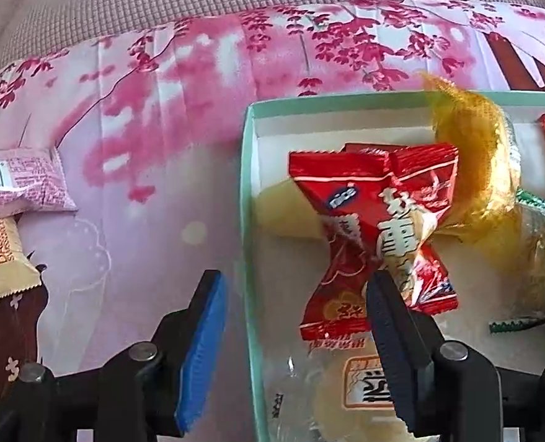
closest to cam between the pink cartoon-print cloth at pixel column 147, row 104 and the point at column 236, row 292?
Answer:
the point at column 236, row 292
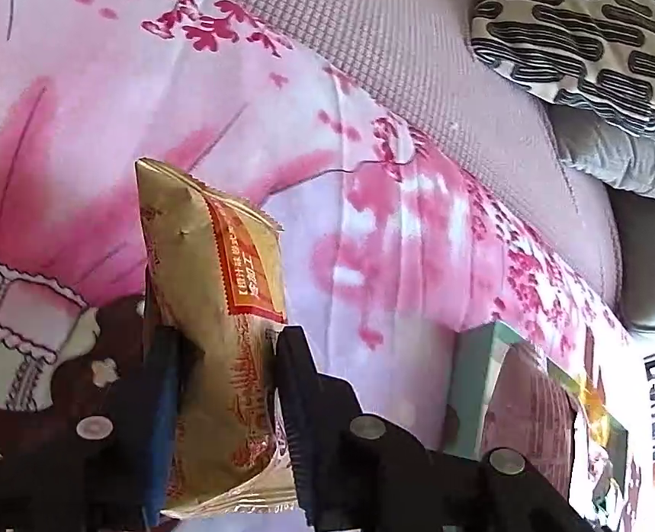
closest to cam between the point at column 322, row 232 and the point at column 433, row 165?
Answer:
the point at column 322, row 232
